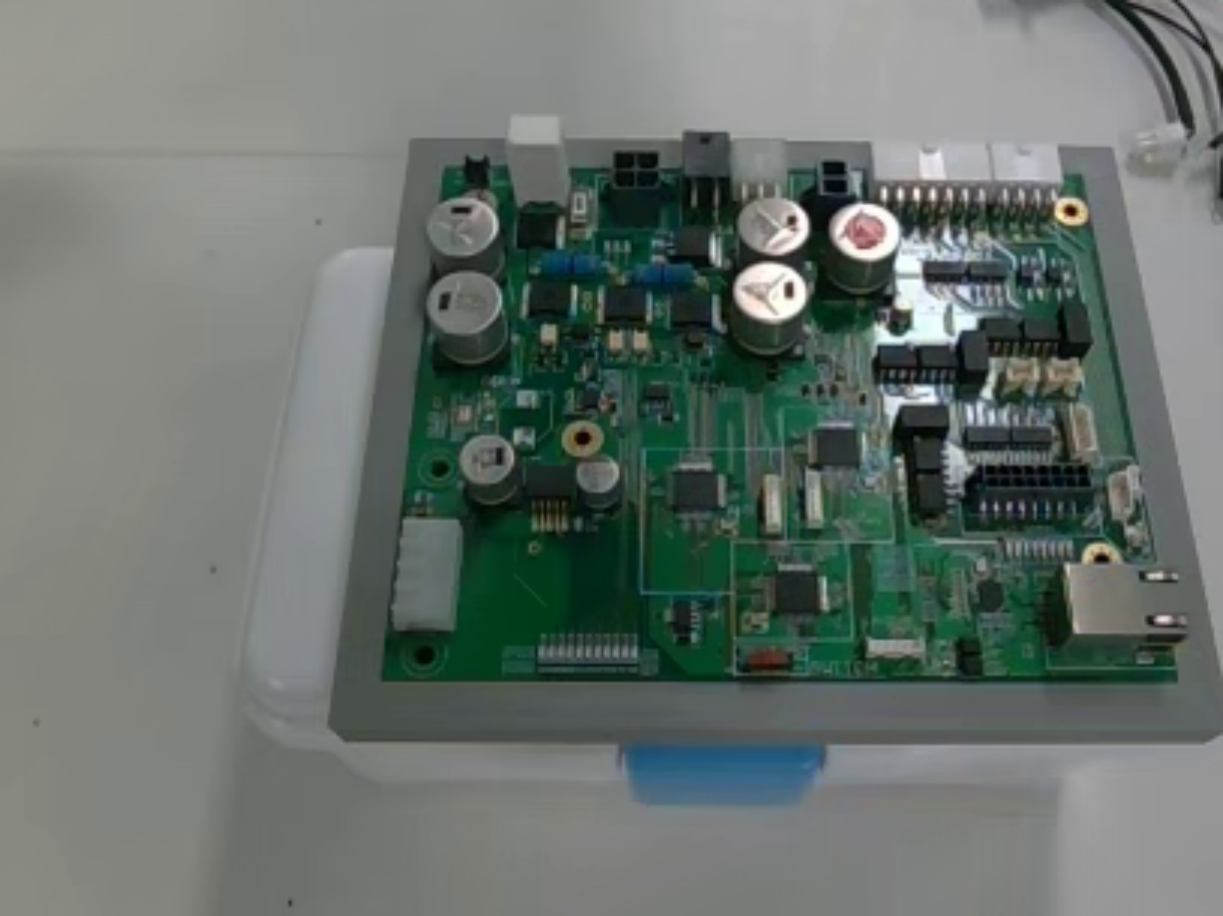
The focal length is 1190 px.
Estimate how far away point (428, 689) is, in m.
0.25
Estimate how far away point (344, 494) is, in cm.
30.6
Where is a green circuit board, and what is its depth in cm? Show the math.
Location: (809, 512)
Edges: (414, 424), (1129, 428)
Apparent span = sqrt((1129 - 414)^2 + (428 - 424)^2) = 715 px
Real span ≈ 17.0 cm
Distance = focal length * real span / apparent span = 1190 * 17.0 / 715 = 28.3 cm
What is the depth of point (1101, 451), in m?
0.28
